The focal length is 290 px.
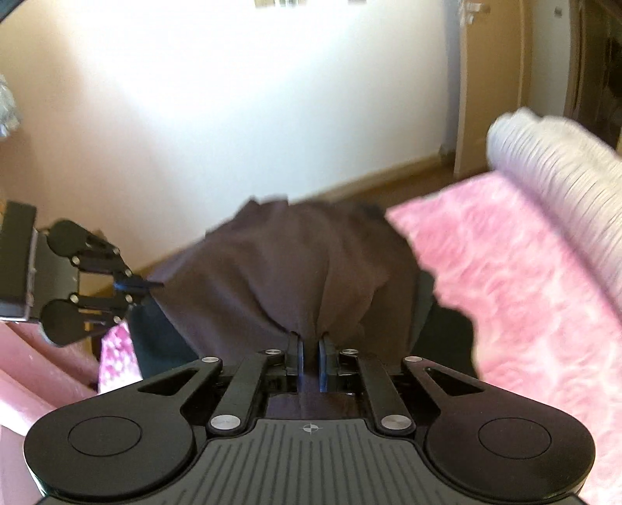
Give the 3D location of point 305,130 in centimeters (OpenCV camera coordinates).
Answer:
(-0.6, -60.7, 116.9)

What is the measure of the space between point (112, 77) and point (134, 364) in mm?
1027

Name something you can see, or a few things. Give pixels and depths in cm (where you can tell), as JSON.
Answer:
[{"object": "white wall", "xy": [253, 116], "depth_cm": 105.4}, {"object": "pink bed cover", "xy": [524, 291], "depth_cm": 30.0}, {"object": "brown garment", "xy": [295, 272]}]

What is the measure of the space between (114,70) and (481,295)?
125.6 cm

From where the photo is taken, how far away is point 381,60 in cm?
101.0

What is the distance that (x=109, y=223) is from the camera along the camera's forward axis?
3.667 ft

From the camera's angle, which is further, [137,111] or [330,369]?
[137,111]

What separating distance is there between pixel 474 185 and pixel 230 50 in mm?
966

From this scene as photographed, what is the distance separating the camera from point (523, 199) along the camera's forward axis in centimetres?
38.8

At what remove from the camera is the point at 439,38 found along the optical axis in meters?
0.958

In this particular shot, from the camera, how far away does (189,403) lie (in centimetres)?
6.4

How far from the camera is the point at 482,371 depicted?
26.0 centimetres

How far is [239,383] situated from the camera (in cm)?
7.4

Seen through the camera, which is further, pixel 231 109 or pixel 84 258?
pixel 231 109

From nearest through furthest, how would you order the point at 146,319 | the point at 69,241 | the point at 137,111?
the point at 69,241 → the point at 146,319 → the point at 137,111

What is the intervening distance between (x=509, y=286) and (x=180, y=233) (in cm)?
134.1

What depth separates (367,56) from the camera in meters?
0.988

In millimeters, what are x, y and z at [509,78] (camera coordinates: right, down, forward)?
(1040, -982, 976)
